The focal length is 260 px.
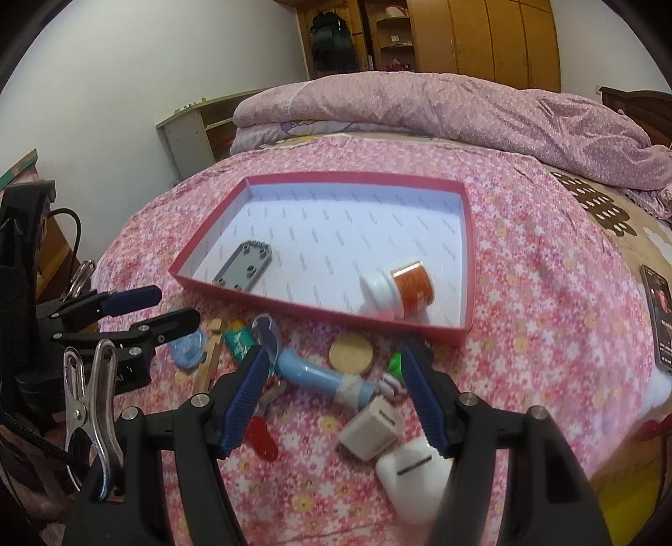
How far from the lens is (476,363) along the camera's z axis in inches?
6.27

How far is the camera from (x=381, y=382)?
0.154 metres

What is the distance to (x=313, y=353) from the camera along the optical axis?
0.188m

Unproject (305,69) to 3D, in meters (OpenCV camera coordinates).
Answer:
(-0.394, -2.761, 2.491)

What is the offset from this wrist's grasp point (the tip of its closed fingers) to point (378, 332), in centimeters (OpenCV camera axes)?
(2.9, -0.1, 5.2)

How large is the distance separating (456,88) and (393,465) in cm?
88.1

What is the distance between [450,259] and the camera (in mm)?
216

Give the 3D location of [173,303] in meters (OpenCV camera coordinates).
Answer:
(-0.180, 0.023, 0.246)

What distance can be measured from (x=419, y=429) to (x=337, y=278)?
14.0cm

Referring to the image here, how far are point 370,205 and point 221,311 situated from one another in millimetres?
194

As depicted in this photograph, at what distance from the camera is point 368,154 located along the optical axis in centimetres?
45.0

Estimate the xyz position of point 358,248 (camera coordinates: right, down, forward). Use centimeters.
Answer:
(2.0, -3.2, 24.3)

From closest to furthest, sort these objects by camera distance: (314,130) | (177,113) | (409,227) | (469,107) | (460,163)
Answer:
(409,227) → (460,163) → (469,107) → (314,130) → (177,113)

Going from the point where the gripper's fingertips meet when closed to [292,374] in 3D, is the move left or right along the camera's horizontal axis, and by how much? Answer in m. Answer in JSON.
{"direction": "left", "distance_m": 0.030}

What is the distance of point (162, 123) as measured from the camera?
1116 millimetres

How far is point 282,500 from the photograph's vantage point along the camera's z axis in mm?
122

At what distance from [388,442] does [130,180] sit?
1.726m

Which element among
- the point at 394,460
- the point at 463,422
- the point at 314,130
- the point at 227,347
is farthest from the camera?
the point at 314,130

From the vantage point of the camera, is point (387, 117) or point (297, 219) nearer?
point (297, 219)

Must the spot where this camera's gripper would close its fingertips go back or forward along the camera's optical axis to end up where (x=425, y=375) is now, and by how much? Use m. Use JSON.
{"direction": "back", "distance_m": 0.040}

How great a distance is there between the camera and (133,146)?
3.353 ft

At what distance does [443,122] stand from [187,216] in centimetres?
66.1

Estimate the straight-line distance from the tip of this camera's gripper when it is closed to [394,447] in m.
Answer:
0.079

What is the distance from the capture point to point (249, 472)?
0.439 ft

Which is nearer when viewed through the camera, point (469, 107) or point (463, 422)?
point (463, 422)

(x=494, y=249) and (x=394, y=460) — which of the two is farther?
(x=494, y=249)

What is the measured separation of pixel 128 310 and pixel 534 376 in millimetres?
319
